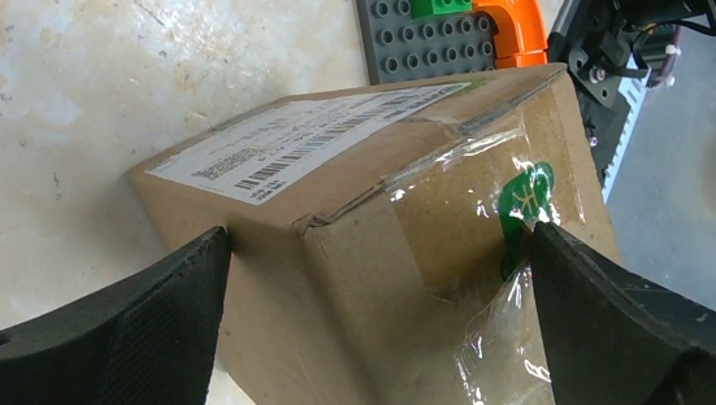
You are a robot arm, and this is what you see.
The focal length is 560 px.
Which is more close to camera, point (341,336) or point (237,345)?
point (341,336)
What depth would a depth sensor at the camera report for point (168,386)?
about 10.6 cm
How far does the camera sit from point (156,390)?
about 10.1 cm
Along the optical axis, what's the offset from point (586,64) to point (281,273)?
about -30.0 cm
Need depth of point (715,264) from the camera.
about 59.5 cm
